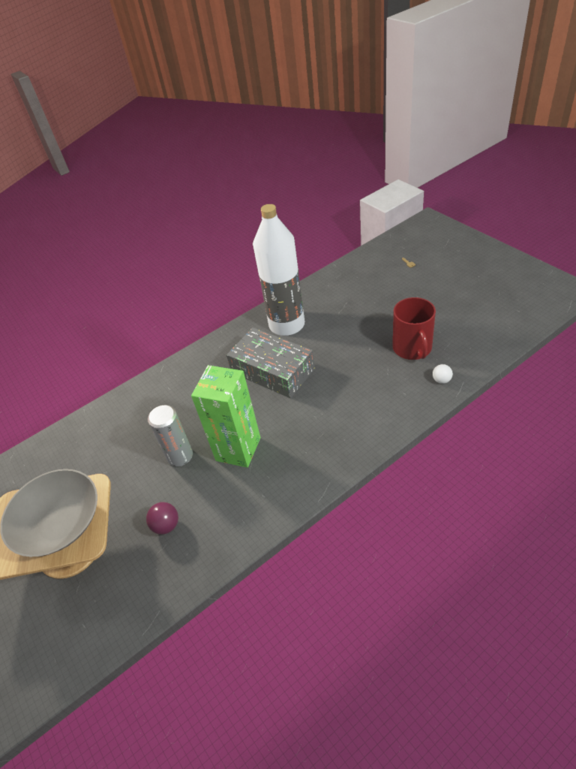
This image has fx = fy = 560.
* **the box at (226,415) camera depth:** 0.971 meters
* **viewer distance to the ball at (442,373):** 1.142 meters
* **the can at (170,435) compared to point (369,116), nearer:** the can at (170,435)
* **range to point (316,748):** 1.459 meters
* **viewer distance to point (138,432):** 1.179 meters
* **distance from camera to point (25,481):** 1.130 meters
